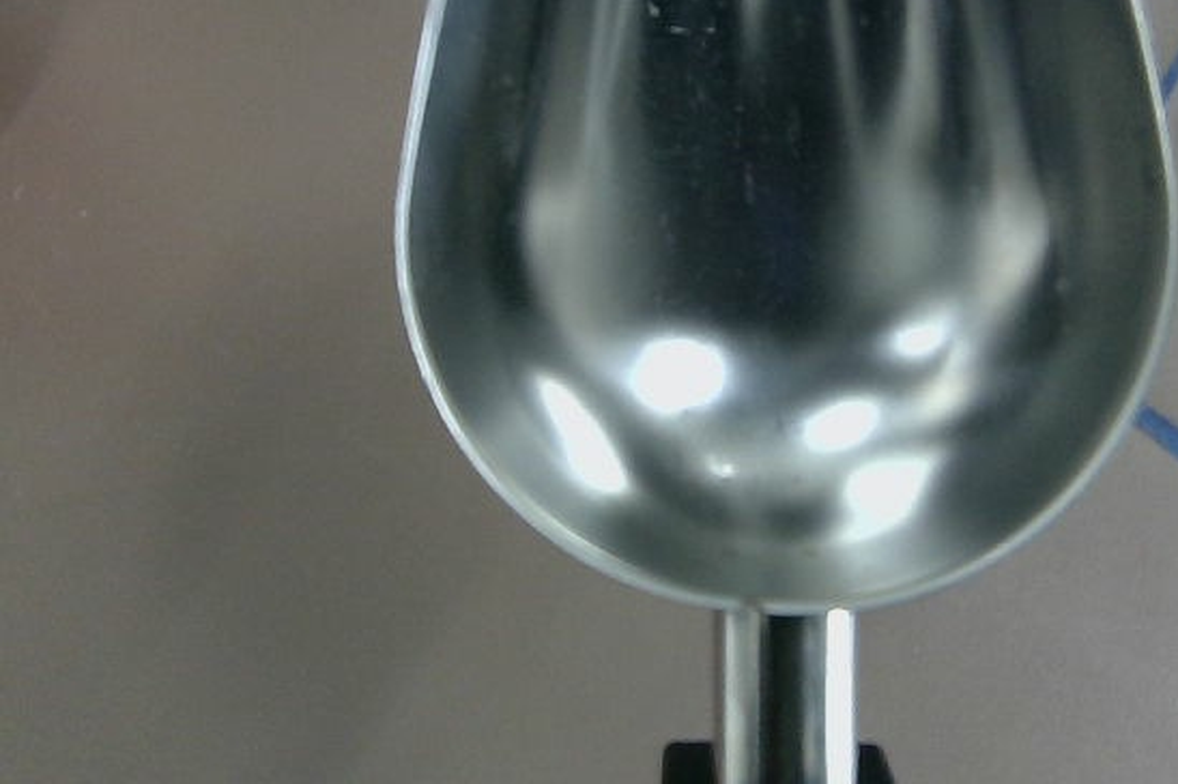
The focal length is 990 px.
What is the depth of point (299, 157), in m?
0.34
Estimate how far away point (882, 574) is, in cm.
13.0
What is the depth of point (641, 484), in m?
0.14
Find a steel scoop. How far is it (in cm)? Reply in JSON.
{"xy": [785, 198], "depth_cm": 15.4}
